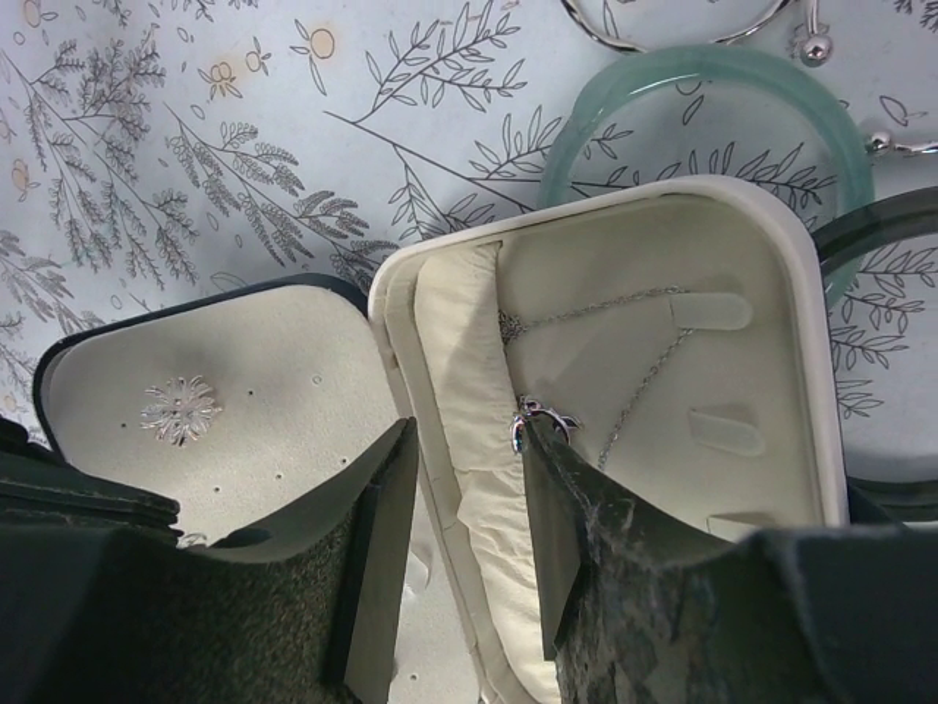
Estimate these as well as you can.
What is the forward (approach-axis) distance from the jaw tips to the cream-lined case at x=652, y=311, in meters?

0.007 m.

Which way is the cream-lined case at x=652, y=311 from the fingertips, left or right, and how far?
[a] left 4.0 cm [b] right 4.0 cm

[b] right 4.0 cm

